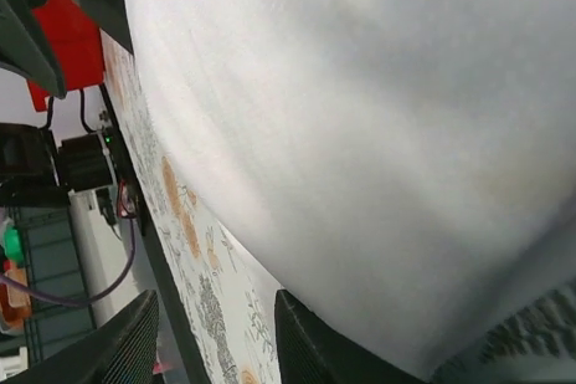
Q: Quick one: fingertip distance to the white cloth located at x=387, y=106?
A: 82 millimeters
